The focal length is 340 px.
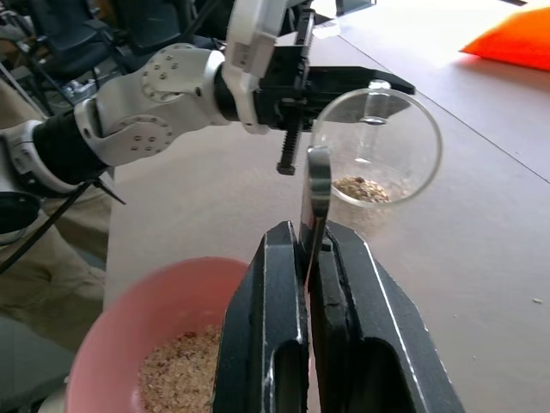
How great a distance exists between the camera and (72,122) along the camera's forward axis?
0.273m

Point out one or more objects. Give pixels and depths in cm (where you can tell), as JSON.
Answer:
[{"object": "bowl", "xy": [130, 327]}, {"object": "spoon handle", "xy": [316, 185], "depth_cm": 6.3}]

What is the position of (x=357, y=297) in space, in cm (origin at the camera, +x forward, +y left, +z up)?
(6.3, -1.5, -1.6)

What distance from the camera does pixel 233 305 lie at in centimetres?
6.7

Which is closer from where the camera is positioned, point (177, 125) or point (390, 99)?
point (390, 99)

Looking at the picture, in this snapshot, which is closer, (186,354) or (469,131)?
(186,354)

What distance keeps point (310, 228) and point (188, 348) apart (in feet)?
0.676

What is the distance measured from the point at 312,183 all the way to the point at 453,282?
225mm

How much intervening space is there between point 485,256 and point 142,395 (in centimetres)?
25.6

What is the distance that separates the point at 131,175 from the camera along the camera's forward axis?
416 mm

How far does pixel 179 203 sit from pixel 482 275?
28.0 cm

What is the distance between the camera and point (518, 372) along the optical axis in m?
0.199

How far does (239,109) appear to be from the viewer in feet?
0.800

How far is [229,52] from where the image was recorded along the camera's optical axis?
0.206 m

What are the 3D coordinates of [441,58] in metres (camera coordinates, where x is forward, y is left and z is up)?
(0.461, -0.225, 0.204)

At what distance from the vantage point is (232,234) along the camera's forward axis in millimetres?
319

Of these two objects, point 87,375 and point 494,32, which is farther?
point 494,32

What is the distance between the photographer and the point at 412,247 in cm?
26.9
